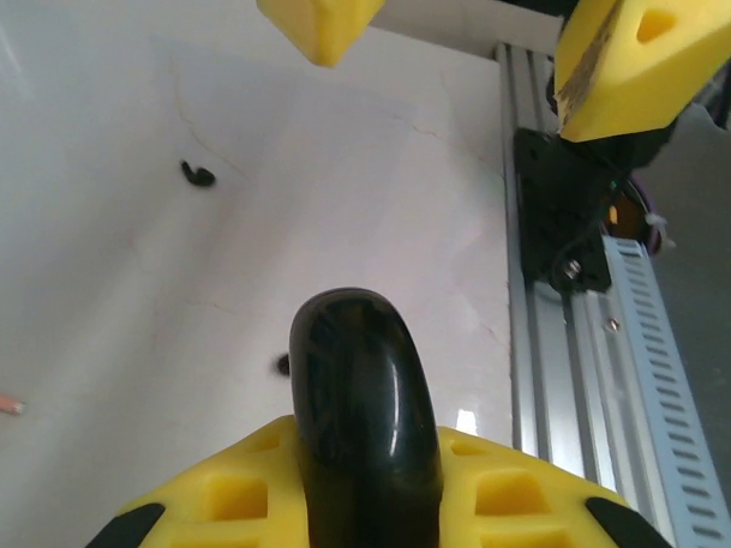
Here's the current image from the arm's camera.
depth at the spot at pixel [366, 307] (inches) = 2.9
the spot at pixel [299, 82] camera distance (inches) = 18.5
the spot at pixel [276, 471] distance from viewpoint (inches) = 2.7
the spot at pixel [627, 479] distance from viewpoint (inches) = 11.0
